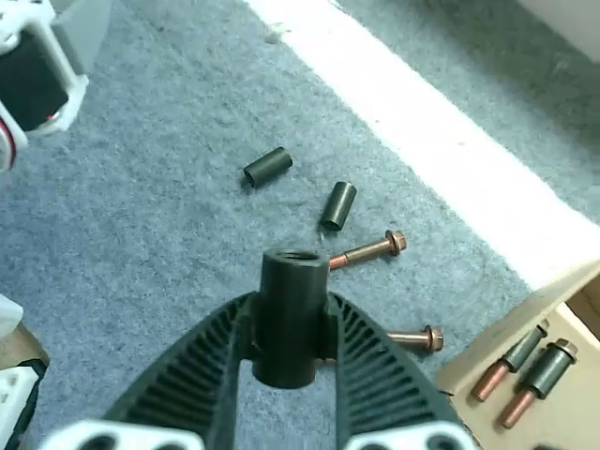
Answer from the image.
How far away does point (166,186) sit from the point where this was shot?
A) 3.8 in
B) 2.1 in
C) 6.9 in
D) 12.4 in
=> D)
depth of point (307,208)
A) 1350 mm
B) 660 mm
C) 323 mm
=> C)
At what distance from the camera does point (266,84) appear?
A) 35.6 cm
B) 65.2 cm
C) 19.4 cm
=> A)
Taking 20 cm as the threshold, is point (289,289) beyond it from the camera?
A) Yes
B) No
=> B)
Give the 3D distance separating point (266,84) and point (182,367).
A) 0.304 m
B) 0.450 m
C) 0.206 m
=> A)
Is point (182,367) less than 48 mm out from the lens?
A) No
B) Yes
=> A)
